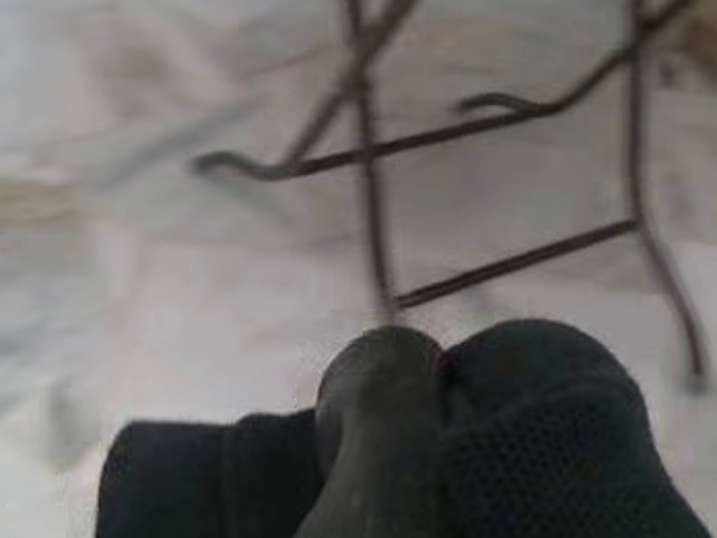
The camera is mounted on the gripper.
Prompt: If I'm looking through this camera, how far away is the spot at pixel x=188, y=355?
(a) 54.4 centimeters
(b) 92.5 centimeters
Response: b

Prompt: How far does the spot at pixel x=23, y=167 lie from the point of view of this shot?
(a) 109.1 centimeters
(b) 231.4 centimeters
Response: a

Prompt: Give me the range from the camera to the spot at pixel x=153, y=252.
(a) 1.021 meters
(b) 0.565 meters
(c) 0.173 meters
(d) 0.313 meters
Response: a

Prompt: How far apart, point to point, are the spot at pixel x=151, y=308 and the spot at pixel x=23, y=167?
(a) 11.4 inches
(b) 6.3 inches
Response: a

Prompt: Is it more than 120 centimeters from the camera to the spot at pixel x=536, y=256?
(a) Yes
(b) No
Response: b

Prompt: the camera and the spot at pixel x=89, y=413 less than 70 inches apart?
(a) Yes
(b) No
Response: a

